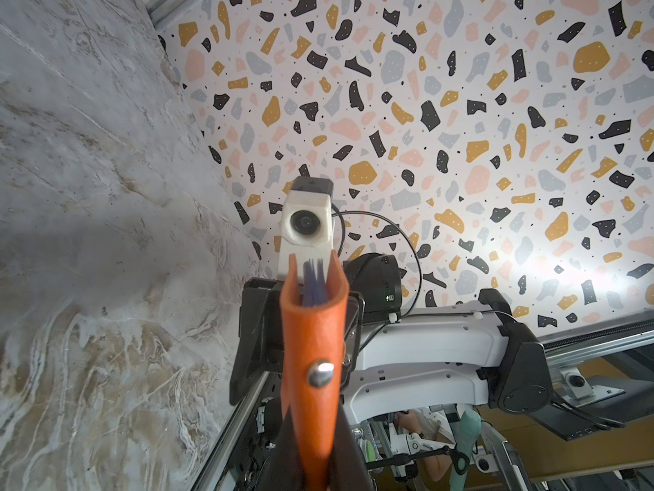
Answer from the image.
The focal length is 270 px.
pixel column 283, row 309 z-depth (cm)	6.3
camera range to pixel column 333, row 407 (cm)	6.9
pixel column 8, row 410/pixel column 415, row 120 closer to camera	pixel column 8, row 410
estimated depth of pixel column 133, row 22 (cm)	51.3
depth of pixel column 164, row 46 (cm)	65.1
